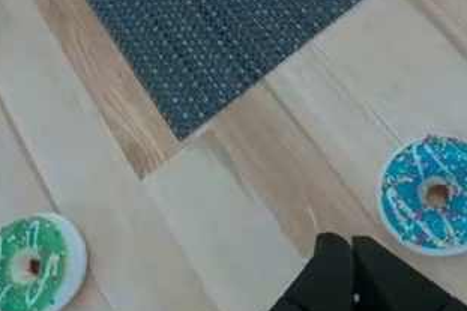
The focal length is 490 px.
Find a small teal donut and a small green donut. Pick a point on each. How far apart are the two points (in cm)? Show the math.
Small teal donut: at (440, 188), depth ≈ 19.9 cm
Small green donut: at (36, 259), depth ≈ 22.4 cm
Gap across the image ≈ 18.3 cm
Depth gap = 22.4 - 19.9 = 2.5 cm
Distance = sqrt(gap across the image^2 + depth gap^2) = sqrt(18.3^2 + 2.5^2) = 18.5 cm
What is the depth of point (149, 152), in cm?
24.2
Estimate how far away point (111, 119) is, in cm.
25.1
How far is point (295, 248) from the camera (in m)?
0.215
